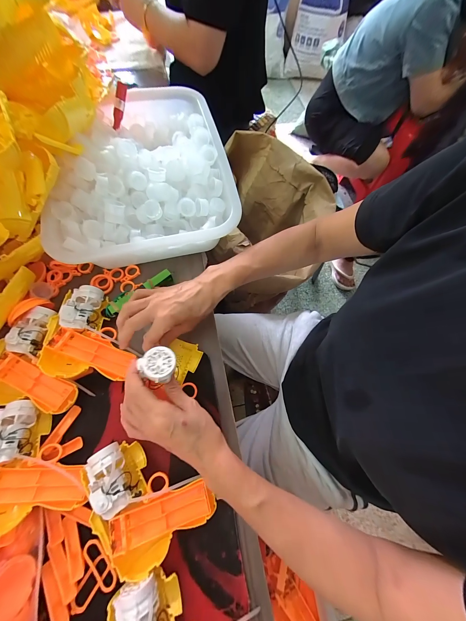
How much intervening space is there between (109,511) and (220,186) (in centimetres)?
48.1

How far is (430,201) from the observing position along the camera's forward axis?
20.7 cm

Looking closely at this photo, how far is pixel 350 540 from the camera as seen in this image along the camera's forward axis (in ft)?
0.768

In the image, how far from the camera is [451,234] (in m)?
0.189

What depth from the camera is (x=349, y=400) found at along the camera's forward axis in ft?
0.811

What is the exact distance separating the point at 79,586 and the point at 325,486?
351 mm

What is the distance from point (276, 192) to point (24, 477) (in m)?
0.740

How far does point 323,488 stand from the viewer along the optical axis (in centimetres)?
38.4

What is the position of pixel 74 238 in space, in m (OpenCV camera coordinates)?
(-0.235, -0.107, 0.338)

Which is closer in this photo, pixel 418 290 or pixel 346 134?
pixel 418 290

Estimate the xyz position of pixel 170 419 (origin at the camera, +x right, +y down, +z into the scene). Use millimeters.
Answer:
(-67, 117, 244)

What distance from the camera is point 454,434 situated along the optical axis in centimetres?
16.0

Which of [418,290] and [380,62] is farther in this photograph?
[380,62]

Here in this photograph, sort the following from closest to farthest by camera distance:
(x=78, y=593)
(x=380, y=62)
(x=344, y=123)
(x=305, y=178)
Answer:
(x=78, y=593)
(x=305, y=178)
(x=380, y=62)
(x=344, y=123)

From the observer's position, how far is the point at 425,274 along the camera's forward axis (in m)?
0.203

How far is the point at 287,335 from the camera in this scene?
50.2 centimetres

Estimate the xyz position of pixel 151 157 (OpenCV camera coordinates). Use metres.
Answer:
(-0.139, -0.263, 0.391)

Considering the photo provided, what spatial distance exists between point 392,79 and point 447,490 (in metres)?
1.425

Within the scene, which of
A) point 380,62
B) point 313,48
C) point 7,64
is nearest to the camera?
point 7,64

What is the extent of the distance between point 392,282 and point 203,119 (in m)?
0.438

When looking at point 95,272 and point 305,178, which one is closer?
point 95,272

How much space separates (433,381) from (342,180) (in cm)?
153.5

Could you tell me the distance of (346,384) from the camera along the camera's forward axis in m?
0.255
